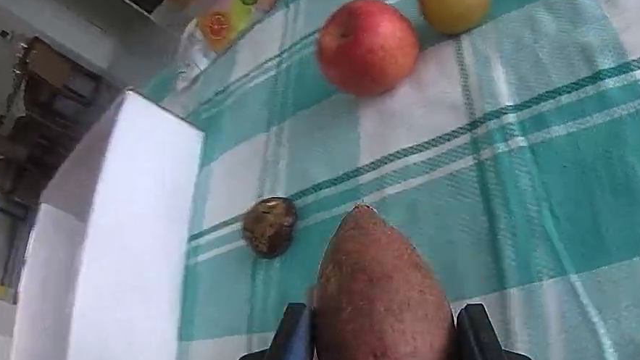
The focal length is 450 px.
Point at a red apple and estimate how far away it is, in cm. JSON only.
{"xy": [366, 48], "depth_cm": 26.1}
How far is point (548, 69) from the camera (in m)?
0.231
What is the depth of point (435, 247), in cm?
23.3
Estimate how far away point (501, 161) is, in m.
0.227
